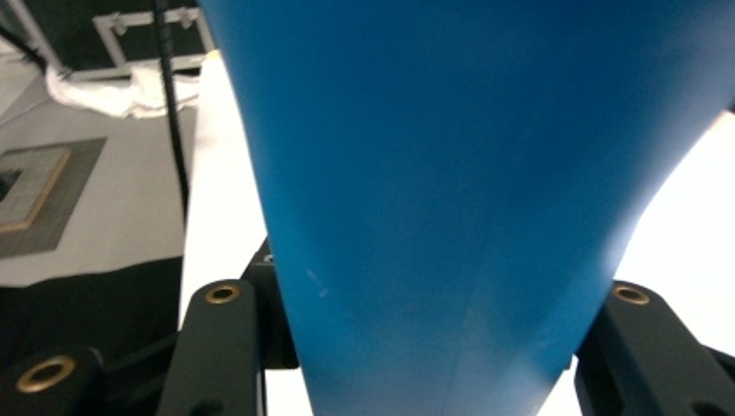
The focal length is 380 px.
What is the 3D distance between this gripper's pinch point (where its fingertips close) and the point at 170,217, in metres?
1.271

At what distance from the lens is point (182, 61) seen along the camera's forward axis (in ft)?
4.991

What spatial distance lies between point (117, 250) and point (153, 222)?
129 millimetres

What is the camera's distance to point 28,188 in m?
1.293

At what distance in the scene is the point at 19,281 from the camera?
105.2 centimetres

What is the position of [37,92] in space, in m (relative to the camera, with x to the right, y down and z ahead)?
(-1.603, -0.558, 1.819)

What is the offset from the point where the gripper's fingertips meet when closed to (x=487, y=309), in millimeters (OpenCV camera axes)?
(9, 9, -57)

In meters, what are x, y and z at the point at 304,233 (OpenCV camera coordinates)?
(-0.008, 0.003, 0.050)

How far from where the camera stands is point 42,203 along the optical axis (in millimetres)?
1257

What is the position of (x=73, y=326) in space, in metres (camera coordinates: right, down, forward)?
(-0.276, 0.112, 0.352)

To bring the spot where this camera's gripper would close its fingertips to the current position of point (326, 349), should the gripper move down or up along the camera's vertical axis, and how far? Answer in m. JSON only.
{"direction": "down", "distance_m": 0.019}

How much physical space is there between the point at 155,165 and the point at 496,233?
5.201 ft

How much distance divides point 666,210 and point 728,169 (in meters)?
0.096

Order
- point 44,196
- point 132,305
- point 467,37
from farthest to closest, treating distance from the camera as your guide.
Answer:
point 44,196, point 132,305, point 467,37

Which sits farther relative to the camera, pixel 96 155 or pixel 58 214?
pixel 96 155

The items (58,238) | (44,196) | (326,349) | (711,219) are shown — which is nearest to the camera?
(326,349)

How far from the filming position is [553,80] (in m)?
0.035

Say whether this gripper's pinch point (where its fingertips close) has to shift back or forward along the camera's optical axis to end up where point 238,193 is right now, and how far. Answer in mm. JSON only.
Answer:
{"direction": "forward", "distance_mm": 214}

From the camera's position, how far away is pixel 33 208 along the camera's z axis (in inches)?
48.26

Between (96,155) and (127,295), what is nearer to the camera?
(127,295)

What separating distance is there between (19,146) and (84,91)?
0.332m

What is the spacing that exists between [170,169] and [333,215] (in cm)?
153.1

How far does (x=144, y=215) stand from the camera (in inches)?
47.94

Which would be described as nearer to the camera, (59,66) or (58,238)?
(58,238)

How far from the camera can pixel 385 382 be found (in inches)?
2.70

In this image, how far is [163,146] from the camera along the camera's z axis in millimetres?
1490

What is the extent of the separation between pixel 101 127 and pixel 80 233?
2.100ft
